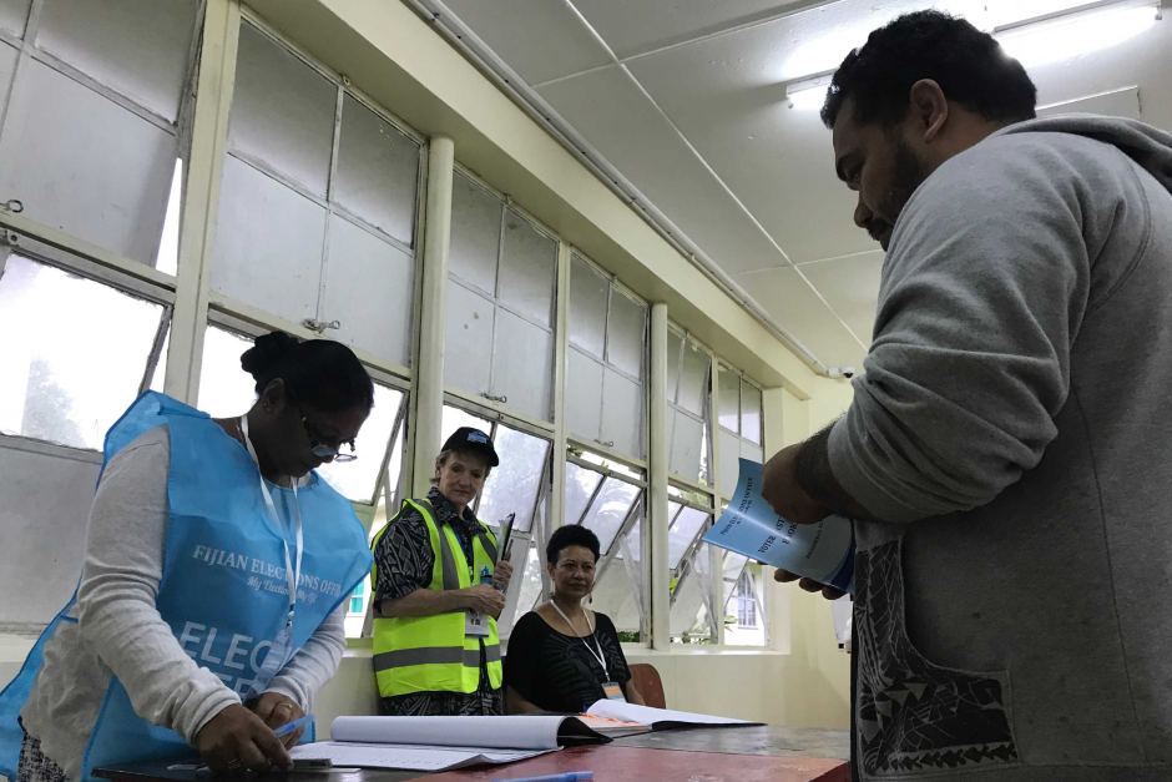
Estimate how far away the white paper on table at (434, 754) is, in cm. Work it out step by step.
Edges: (290, 751), (520, 761)
Physical size ~ 33.2 cm
Size in the image = sqrt((520 - 290)**2 + (761 - 751)**2) = 230 px
Focal length ~ 910 px
Depth = focal length * physical size / size in the image = 910 * 33.2 / 230 = 131.4 cm
